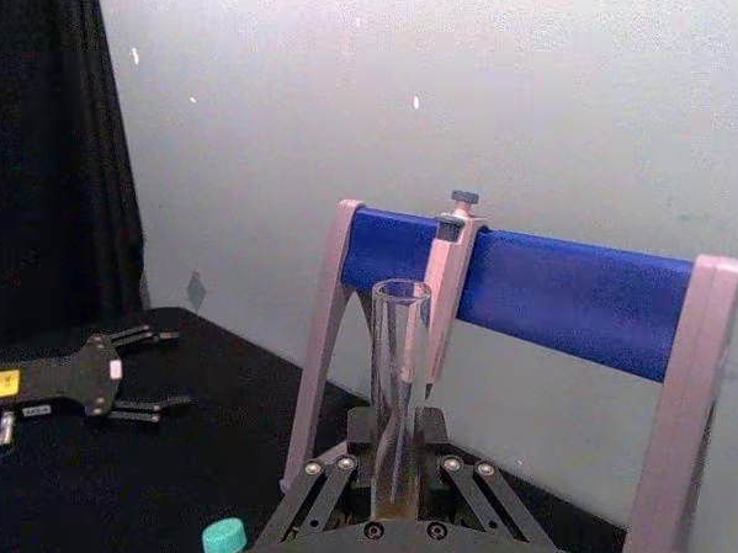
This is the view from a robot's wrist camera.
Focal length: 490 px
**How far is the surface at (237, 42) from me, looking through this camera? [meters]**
about 0.657 m

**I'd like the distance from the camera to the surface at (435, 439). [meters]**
about 0.142 m

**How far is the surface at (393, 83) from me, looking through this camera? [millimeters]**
about 497 mm

